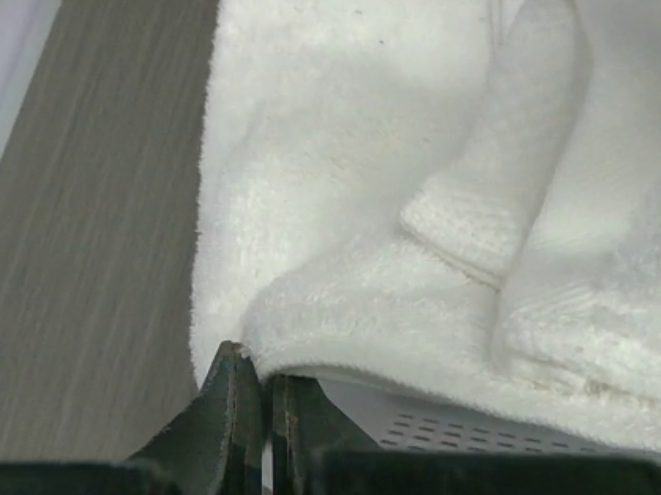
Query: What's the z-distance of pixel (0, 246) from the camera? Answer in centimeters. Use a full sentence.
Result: Along the camera's viewing axis, pixel (0, 246) is 37.6 cm out.
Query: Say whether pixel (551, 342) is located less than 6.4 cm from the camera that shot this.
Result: No.
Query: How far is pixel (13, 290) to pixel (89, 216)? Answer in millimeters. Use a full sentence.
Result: The straight-line distance between pixel (13, 290) and pixel (89, 216) is 67 mm.
